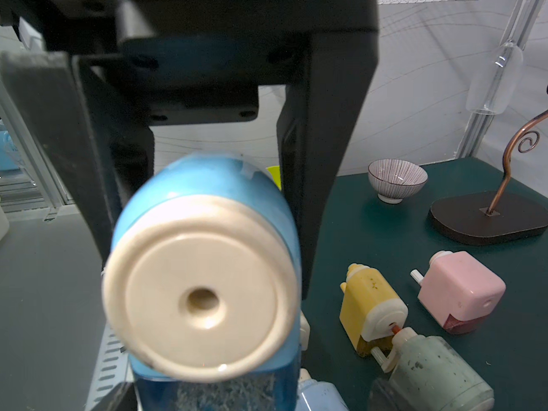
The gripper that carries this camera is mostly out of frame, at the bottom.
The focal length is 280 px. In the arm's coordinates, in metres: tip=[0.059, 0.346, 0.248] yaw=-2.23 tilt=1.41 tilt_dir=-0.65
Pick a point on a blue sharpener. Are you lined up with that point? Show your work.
Blue sharpener: pixel (228, 251)
Spot straight below the gripper: (251, 398)
Offset right in the image: about -0.004 m
Offset up in the image: about -0.001 m
Image right, in the arm's axes = (cos(yaw), sin(yaw)) = (cos(-2.23), sin(-2.23)) = (-0.612, -0.790)
Image up, in the arm's axes = (-sin(yaw), cos(yaw)) = (0.790, -0.612)
Move = offset right * image right + offset up * image up = -0.004 * (-0.612, -0.790) + (-0.001) * (0.790, -0.612) = (0.002, 0.004) m
Goal = tip + move = (0.059, 0.346) + (0.002, 0.004) = (0.061, 0.350) m
Length of the move = sqrt(0.002^2 + 0.004^2) = 0.004 m
Lined up (within 0.02 m)? 0.004 < 0.02, so yes
